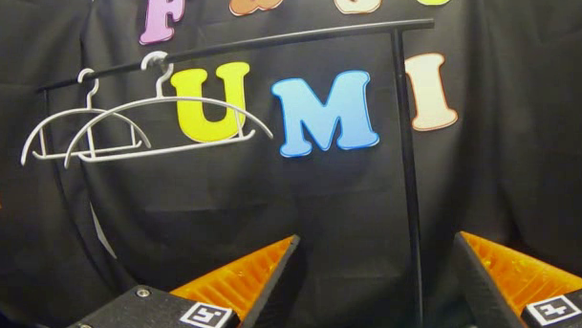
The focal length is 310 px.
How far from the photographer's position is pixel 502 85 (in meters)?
0.81

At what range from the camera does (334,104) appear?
101.7 cm

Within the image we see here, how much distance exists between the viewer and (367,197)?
1000 millimetres

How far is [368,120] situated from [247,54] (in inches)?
20.66

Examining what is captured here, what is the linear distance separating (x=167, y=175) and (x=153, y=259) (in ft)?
1.41

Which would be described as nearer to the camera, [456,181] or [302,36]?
[302,36]

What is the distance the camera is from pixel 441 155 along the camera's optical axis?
0.94 metres

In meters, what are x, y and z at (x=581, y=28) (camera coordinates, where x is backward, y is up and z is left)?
(-0.391, 0.325, -0.653)

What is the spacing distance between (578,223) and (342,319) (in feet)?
2.91

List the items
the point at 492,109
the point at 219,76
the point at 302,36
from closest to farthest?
the point at 302,36 < the point at 492,109 < the point at 219,76

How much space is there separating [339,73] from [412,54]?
0.28 m

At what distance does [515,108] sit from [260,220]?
954mm

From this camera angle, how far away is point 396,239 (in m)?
0.98

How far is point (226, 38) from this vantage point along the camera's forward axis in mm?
1070

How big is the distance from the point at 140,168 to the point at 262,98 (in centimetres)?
57.5

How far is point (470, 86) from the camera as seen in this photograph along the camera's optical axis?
0.90m

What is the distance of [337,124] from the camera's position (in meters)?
1.02

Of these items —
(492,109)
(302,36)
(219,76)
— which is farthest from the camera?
(219,76)

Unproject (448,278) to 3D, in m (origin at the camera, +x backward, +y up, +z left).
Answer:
(-0.968, -0.521, -0.535)

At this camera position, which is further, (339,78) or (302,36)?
(339,78)

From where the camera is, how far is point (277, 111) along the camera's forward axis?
1.05 metres

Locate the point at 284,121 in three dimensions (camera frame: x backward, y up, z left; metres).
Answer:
(-1.046, 0.161, 0.024)

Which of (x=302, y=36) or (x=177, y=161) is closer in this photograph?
(x=302, y=36)
